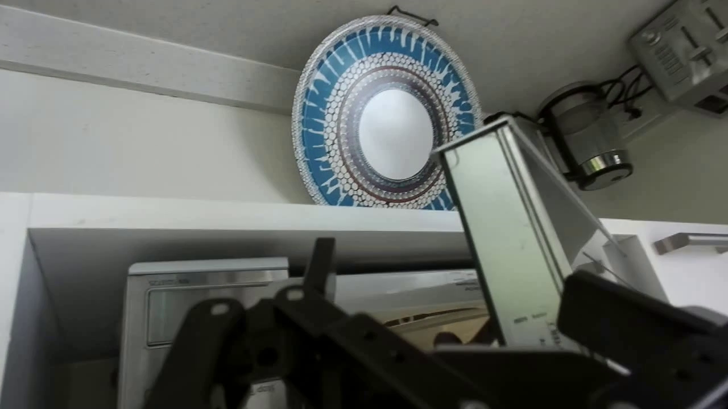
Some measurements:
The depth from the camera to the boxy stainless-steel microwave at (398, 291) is 332 mm.
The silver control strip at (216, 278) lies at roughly 234 mm from the camera.
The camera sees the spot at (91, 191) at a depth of 572 mm.
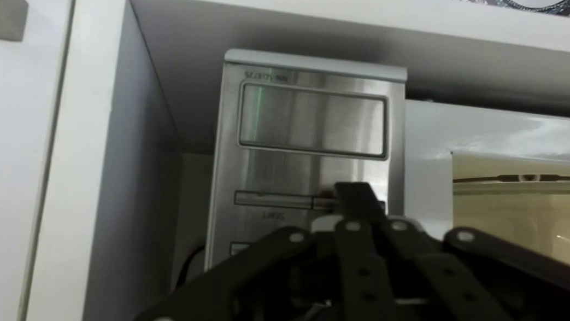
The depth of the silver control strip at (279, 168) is 176 mm.
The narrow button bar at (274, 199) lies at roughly 174 mm from the camera.
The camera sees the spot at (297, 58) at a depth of 182 mm.
